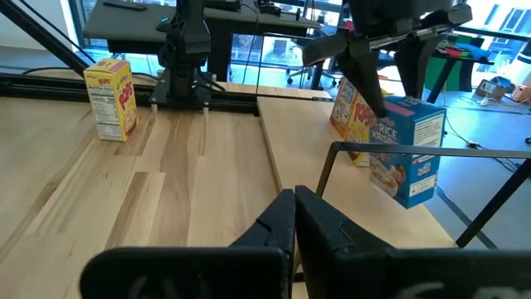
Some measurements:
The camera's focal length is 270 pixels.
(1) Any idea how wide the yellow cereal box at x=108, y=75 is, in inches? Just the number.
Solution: 2.8
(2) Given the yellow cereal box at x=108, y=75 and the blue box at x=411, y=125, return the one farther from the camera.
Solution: yellow cereal box
